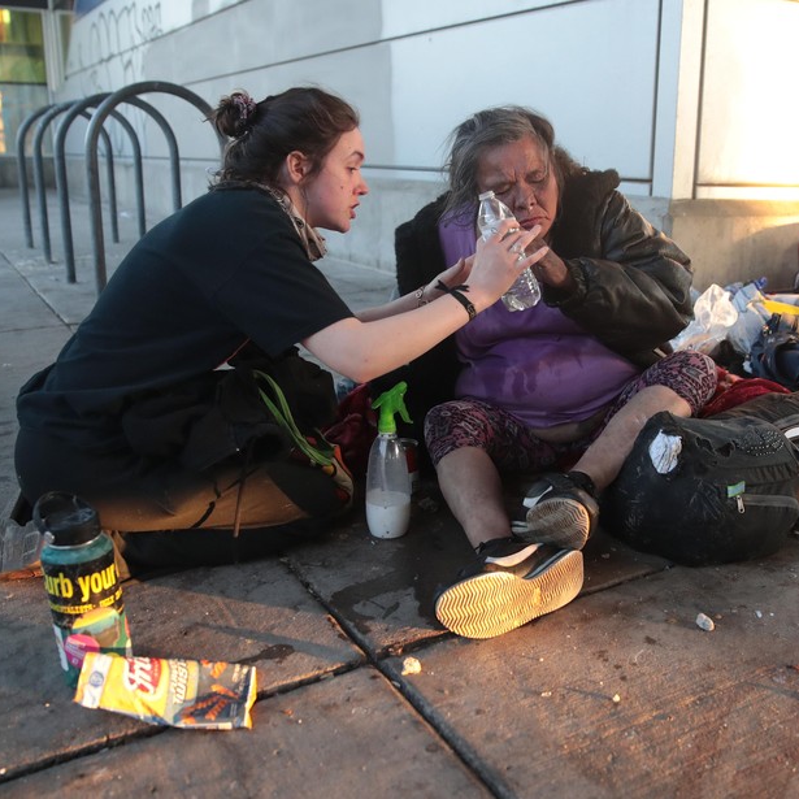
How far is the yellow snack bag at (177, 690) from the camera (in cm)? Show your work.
Endpoints: (76, 686), (256, 698)
Physical size: about 35.7 cm
Apparent size = sqrt((256 - 76)^2 + (698 - 686)^2) = 180 px
Focal length: about 890 px
Distance = focal length * physical size / apparent size = 890 * 35.7 / 180 = 176.5 cm
